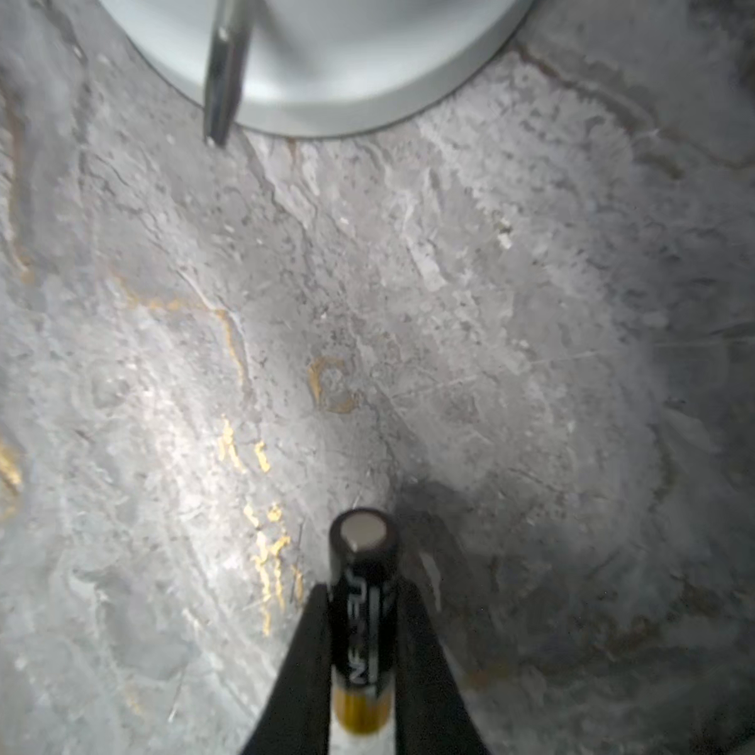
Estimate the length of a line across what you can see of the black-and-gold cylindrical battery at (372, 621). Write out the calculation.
True size ≈ 1.2 cm
Endpoints: (331, 621), (396, 621)
Apparent size = 396 - 331 = 65 px
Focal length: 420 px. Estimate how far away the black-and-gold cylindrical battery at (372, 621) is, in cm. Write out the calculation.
Distance from the camera = focal length * true size / apparent size = 420 * 1.2 / 65 = 7.8 cm
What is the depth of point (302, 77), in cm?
9.2
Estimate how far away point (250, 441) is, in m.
0.106
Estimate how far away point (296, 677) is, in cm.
6.8
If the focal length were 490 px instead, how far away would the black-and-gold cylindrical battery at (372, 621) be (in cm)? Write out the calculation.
Distance from the camera = focal length * true size / apparent size = 490 * 1.2 / 65 = 9.0 cm
